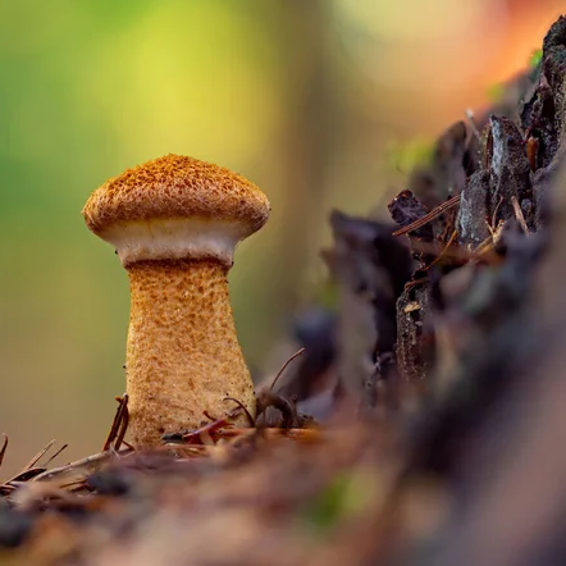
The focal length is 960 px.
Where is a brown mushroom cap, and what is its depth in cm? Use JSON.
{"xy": [176, 210], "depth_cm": 20.7}
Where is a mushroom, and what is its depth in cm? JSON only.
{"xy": [179, 287], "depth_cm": 21.8}
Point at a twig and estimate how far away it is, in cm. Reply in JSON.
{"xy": [429, 215], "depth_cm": 20.7}
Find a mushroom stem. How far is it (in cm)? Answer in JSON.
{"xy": [182, 347], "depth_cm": 21.6}
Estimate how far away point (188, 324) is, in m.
0.217
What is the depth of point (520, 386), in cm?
11.5
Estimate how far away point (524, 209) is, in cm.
19.1
